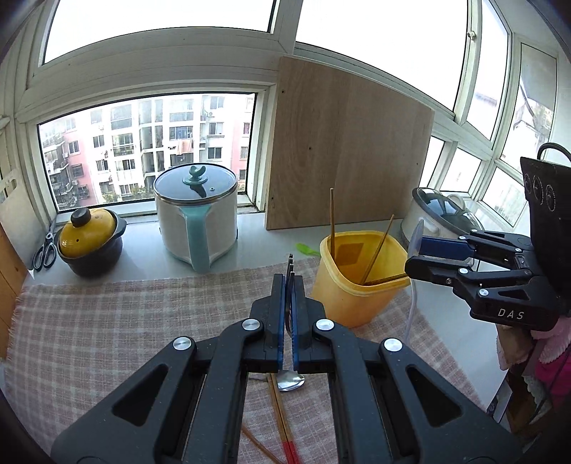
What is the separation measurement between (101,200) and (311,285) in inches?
23.87

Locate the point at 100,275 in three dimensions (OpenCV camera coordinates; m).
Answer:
(-0.386, 0.103, 0.325)

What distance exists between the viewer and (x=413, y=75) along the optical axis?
0.567 meters

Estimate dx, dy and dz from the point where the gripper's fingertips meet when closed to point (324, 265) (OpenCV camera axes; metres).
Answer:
(0.054, 0.023, 0.178)

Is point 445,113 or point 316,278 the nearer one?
point 316,278

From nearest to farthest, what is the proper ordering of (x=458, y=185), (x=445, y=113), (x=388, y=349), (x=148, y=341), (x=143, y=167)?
(x=388, y=349) < (x=148, y=341) < (x=143, y=167) < (x=445, y=113) < (x=458, y=185)

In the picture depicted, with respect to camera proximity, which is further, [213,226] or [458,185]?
[458,185]

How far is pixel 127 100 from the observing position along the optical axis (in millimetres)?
347

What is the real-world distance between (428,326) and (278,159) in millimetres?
489

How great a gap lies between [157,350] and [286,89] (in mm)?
534

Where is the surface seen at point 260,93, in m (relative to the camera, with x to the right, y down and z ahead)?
(-0.062, -0.312, 0.450)

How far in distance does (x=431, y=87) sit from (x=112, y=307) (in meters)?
1.195

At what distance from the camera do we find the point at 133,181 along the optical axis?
0.477 metres

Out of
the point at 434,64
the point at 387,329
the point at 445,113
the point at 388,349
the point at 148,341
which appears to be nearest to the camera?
the point at 388,349

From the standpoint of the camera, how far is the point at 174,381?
0.154 feet

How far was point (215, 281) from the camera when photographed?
39.1 centimetres

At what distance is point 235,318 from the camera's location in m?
0.336

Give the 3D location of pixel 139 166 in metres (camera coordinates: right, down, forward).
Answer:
(-0.381, -0.152, 0.463)

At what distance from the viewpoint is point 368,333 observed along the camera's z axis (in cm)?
34.3

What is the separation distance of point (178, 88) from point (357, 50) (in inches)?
19.82

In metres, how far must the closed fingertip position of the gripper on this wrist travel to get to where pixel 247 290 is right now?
0.279

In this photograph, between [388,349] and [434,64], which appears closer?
[388,349]

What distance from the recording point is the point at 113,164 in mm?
424

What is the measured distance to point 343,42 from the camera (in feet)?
1.459

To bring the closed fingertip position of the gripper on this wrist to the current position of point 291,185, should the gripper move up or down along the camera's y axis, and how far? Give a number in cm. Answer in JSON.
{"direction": "up", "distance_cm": 12.8}

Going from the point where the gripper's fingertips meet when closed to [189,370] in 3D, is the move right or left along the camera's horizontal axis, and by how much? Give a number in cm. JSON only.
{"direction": "left", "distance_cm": 3.2}

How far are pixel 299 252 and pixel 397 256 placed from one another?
0.225 meters
